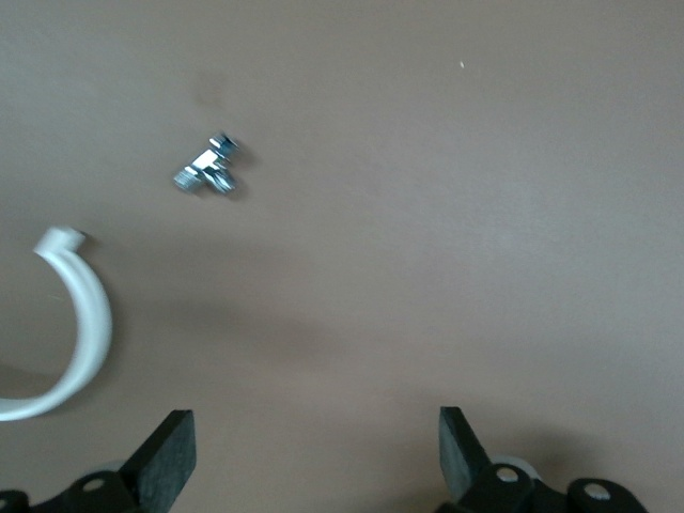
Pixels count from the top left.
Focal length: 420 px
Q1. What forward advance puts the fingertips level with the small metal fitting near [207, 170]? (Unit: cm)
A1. 19.1

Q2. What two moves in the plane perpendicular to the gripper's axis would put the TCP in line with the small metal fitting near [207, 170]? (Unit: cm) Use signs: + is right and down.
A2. -10.5, -12.2

